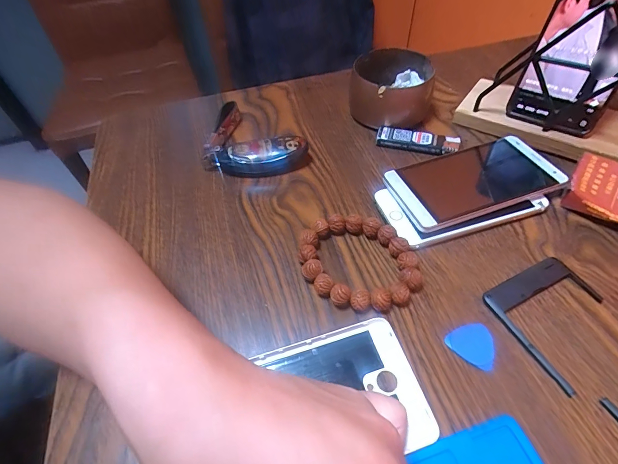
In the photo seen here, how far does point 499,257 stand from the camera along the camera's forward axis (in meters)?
0.27

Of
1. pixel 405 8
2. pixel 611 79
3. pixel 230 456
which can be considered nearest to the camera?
pixel 230 456

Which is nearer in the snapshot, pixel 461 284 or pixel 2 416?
pixel 461 284

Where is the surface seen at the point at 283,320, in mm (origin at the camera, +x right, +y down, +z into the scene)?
(-18, 62, 241)

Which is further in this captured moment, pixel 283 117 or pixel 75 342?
pixel 283 117

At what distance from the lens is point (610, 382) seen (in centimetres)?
21.1

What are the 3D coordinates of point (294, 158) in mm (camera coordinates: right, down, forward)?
(-14, -71, 333)

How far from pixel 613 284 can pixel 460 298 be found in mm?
112

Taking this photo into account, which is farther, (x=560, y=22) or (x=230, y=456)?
(x=560, y=22)

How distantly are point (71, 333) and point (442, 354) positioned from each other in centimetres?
21.0

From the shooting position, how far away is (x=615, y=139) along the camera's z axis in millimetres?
318

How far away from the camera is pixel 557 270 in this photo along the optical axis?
25.4 cm

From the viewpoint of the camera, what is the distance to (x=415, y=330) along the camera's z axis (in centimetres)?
23.6

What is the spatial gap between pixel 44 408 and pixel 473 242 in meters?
0.52

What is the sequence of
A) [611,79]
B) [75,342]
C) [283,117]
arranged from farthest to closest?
[283,117] → [611,79] → [75,342]

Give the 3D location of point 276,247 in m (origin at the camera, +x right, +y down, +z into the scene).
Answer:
(-0.026, 0.013, 0.285)

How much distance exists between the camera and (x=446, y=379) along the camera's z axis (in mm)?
215

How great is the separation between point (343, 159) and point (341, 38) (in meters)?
0.80

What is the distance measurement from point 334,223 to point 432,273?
8.4 centimetres

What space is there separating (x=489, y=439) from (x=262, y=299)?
0.528 feet

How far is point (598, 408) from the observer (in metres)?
0.20

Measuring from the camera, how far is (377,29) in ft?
3.08

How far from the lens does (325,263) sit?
26.9 cm
